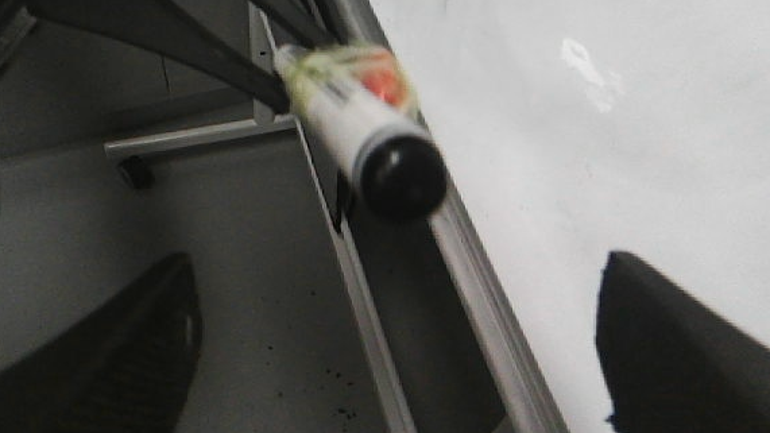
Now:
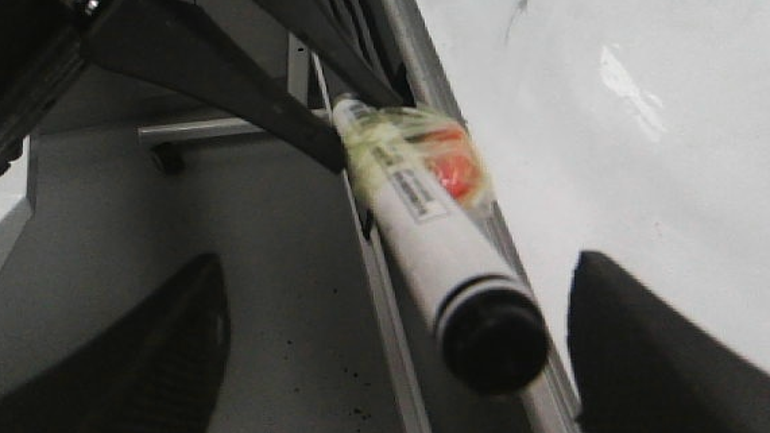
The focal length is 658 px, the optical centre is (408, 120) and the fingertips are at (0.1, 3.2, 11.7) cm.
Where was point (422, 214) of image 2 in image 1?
[345, 102]
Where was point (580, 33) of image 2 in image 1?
out of view
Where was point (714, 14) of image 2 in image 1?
out of view
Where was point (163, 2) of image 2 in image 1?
out of view
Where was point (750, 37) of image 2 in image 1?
out of view
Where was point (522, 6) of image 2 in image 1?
out of view
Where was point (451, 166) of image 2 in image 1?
[378, 81]
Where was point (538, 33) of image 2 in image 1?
out of view
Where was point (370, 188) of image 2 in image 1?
[305, 100]
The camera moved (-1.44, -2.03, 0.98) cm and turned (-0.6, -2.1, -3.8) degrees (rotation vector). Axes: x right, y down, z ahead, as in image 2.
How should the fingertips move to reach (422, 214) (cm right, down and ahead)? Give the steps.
In image 1: (345, 102)
Lens distortion: small
Without the rotation = (345, 102) rotated by (0.6, 2.1, 3.8) degrees = (371, 92)
Parallax in y = 92 − 214 = -122 px
Pixels from centre = 92 − 120 = -28 px
Depth = (focal length × move down − pixels from centre × move ahead) / parallax = (658 × (-2.03) − (-28) × 0.98) / (-122) = (-1335.74 − (-27.44)) / (-122) = -1308.3 / (-122) = 10.7 cm
Right of the camera = (x − centre x) × depth / focal length = (422 − 408) × 10.7 / 658 = 0.2 cm
Down from the camera = (y − centre y) × depth / focal length = (214 − 120) × 10.7 / 658 = 1.5 cm
Offset = (right, down, depth) − fingertips = (0.2, 1.5, 10.7) − (0.1, 3.2, 11.7) = (0.1, -1.7, -1.0) cm
Would the fingertips close on that exact spot? no
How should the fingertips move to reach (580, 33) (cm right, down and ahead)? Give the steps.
In image 1: out of view, so can't triangulate
Depth ≈ 31.1 cm
Right of the camera = (x − centre x) × depth / focal length = (580 − 408) × 31.1 / 658 = 8.1 cm
Down from the camera = (y − centre y) × depth / focal length = (33 − 120) × 31.1 / 658 = -4.1 cm
Offset = (right, down, depth) − fingertips = (8.1, -4.1, 31.1) − (0.1, 3.2, 11.7) = (8.0, -7.3, 19.4) cm
Would the fingertips close on that exact spot? no
